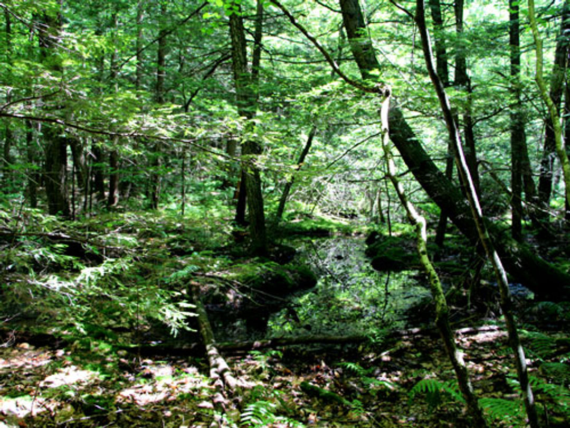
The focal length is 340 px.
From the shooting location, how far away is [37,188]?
14859mm

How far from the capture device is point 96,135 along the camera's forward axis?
14.3 feet

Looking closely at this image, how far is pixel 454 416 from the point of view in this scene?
3219 mm

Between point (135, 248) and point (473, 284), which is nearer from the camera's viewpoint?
point (473, 284)

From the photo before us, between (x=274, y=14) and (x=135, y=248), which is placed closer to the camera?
(x=135, y=248)

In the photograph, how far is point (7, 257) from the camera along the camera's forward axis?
121 inches

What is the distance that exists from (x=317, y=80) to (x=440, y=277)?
588cm

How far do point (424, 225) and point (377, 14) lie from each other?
12.2 meters

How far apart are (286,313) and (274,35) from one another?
8629 millimetres

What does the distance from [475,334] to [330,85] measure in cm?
482

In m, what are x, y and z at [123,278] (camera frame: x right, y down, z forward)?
(-2.49, 1.00, 5.27)

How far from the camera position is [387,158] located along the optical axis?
2414mm

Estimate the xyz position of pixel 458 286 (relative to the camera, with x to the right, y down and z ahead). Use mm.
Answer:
(1711, 709, 3352)

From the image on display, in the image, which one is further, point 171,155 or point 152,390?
point 171,155

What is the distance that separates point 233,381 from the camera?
12.4 feet

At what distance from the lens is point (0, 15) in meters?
9.49

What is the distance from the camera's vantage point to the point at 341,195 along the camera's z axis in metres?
8.99

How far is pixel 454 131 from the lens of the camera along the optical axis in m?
2.12

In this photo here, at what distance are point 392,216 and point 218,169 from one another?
14785 millimetres

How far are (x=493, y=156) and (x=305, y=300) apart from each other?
47.7ft

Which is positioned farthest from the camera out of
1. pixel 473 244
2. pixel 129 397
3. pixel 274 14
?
pixel 274 14

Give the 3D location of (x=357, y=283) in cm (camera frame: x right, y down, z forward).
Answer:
(191, 184, 904)

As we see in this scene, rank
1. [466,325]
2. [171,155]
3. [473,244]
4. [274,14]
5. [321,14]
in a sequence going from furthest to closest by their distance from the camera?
[171,155] → [321,14] → [274,14] → [473,244] → [466,325]
